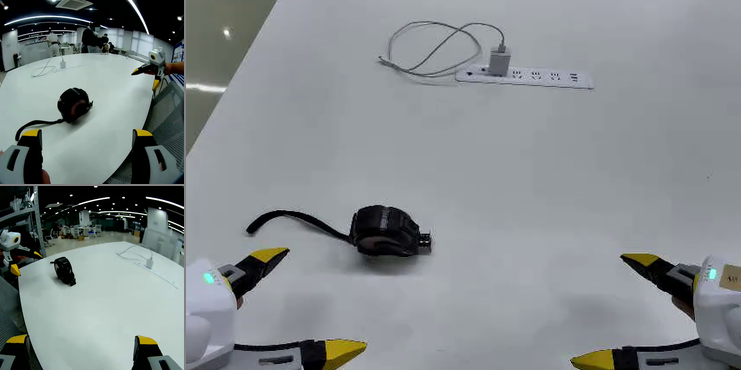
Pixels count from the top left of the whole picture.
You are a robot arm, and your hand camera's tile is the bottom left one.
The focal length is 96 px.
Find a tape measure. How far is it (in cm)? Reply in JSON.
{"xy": [64, 269], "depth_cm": 31.4}
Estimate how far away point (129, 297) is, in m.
0.272
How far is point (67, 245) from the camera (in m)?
3.001
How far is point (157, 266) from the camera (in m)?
0.458
